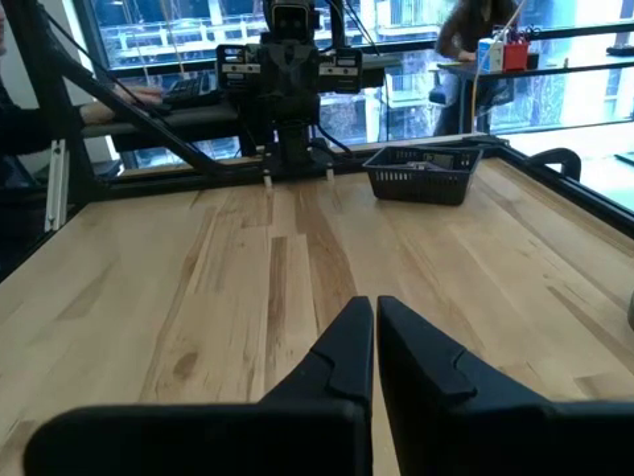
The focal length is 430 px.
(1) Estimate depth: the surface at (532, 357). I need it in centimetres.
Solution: 31.9 cm
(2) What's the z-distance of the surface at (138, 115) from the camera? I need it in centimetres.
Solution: 70.1 cm
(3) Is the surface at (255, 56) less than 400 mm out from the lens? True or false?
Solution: false
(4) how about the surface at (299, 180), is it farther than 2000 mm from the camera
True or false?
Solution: false
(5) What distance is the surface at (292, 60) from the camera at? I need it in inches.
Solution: 21.4 in
